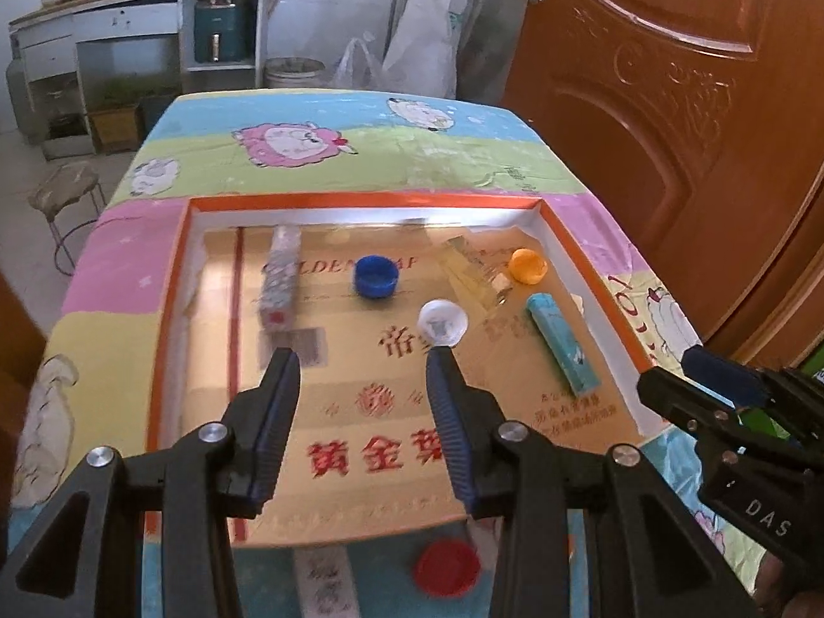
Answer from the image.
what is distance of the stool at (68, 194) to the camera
877 millimeters.
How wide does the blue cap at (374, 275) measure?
31 millimeters.
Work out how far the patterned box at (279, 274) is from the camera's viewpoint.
237 millimeters.
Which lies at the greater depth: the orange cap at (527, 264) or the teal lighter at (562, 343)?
The orange cap.
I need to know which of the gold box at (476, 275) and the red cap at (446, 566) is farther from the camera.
The gold box.
